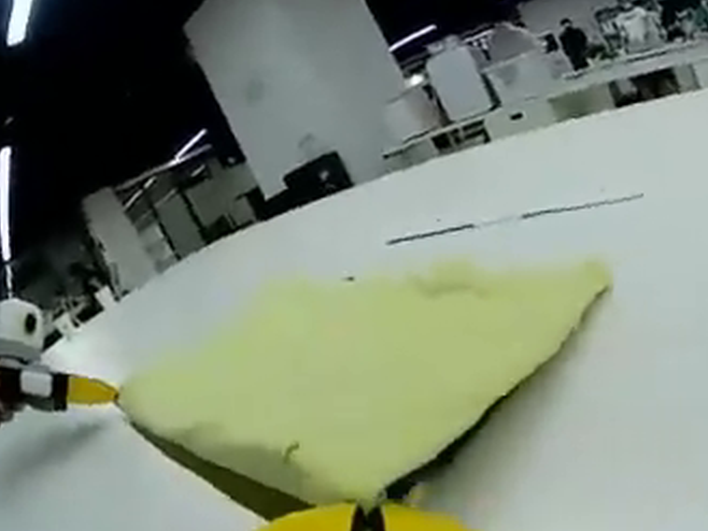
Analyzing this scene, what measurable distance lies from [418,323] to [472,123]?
2305 millimetres

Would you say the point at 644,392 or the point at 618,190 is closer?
the point at 644,392

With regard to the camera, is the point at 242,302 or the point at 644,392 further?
the point at 242,302

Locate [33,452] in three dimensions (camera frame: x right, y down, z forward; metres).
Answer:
(-0.364, 0.204, 0.386)

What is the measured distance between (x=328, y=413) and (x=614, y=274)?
17.8 cm

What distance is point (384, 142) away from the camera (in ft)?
10.210

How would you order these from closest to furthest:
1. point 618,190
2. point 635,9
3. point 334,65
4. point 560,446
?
point 560,446
point 618,190
point 334,65
point 635,9

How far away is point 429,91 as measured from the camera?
2.521m

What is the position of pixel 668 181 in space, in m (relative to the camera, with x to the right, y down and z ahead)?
(0.272, -0.078, 0.322)

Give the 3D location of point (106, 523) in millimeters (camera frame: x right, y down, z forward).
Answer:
(-147, 149, 206)

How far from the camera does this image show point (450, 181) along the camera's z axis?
737 mm

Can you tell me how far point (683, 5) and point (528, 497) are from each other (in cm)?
599.1

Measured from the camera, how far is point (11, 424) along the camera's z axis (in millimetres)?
557

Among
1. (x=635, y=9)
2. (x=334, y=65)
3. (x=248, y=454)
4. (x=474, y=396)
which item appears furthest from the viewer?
(x=635, y=9)

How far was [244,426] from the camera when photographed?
0.726 ft

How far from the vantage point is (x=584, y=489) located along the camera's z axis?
119 mm

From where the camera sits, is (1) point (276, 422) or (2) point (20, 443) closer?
(1) point (276, 422)

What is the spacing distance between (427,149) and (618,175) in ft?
8.870

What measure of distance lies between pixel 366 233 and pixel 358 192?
56.2 centimetres

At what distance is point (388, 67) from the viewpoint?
3.303m

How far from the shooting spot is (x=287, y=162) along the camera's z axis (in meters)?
3.156

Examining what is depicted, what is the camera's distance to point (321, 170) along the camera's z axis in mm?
2828

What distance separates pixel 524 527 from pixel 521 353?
8.0 centimetres
